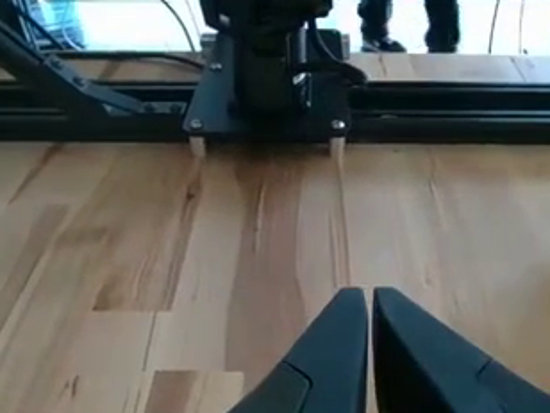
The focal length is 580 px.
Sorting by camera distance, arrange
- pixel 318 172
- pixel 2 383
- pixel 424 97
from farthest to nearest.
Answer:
pixel 424 97 → pixel 318 172 → pixel 2 383

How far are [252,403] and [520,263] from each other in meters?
0.315

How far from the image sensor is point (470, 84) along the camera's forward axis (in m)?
0.495

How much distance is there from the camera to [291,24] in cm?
40.5

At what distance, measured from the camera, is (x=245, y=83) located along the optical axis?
437mm

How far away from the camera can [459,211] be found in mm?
383

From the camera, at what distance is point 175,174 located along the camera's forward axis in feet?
1.416

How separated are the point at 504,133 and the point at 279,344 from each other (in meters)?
0.265

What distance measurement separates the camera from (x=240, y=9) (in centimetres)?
39.0

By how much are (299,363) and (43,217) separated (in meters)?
0.358

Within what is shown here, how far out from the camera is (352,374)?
70 millimetres

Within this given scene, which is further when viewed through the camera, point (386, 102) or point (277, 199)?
point (386, 102)

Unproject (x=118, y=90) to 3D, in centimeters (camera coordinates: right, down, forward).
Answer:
(-13.2, -9.9, 50.5)

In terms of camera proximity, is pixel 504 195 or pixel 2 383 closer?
pixel 2 383

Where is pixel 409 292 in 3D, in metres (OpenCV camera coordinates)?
(0.078, 0.049, 0.325)

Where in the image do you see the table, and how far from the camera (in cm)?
(406, 247), 35.7 cm

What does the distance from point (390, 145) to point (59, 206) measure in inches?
9.71

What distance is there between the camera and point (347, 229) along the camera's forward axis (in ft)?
1.225
